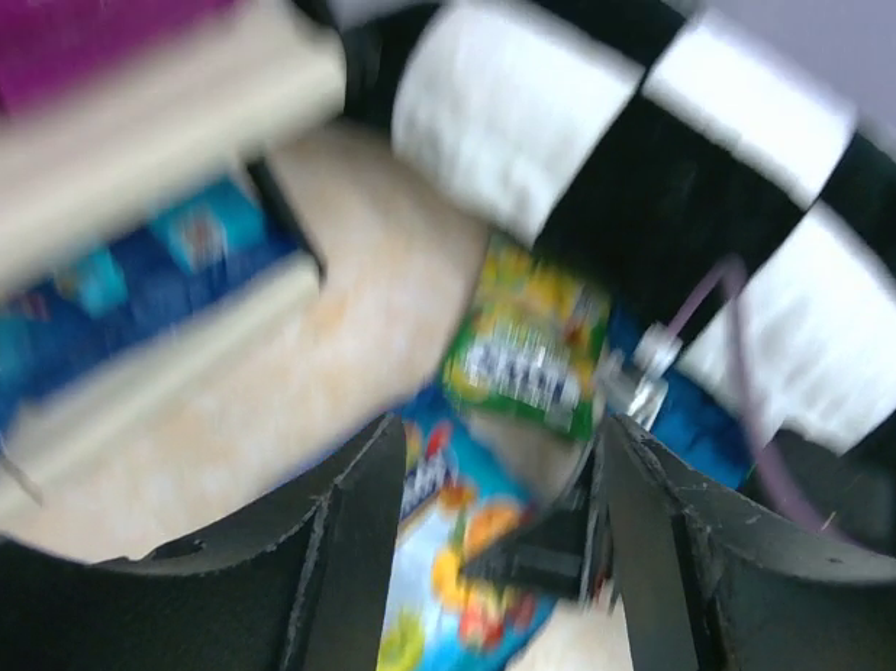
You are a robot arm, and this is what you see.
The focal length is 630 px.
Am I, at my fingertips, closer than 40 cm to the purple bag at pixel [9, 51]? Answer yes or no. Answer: yes
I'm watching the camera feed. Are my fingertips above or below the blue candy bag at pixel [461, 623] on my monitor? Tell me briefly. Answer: In the photo, the fingertips are above the blue candy bag at pixel [461, 623].
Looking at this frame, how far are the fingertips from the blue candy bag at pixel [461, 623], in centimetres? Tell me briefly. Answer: Close to 28.0 cm.
